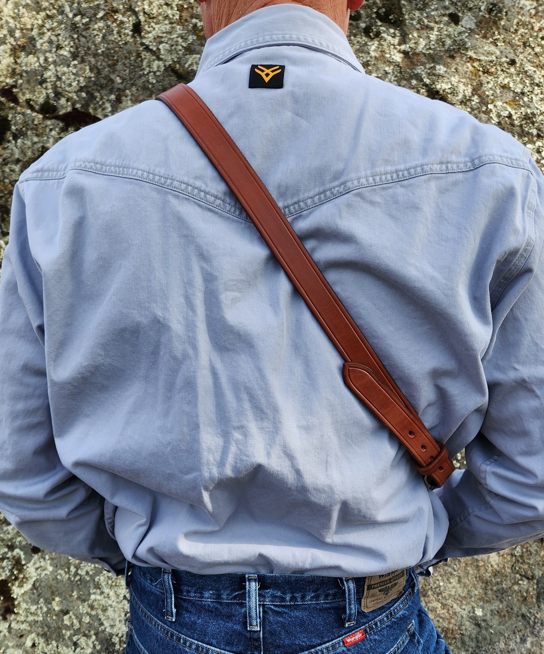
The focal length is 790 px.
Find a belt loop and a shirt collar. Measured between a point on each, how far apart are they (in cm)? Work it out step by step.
Belt loop: at (252, 602), depth ≈ 81.0 cm
Shirt collar: at (278, 34), depth ≈ 81.6 cm
Difference in the image plane ≈ 58.3 cm
Depth difference = 81.6 - 81.0 = 0.6 cm
Distance = √(difference in the image plane² + depth difference²) = √(58.3² + 0.6²) = 58.3 cm
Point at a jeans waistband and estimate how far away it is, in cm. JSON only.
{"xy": [263, 585], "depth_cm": 81.0}
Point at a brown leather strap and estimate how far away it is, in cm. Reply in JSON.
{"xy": [313, 286], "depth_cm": 76.2}
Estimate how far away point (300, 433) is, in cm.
77.2
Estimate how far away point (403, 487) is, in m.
0.857
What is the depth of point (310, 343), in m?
0.771
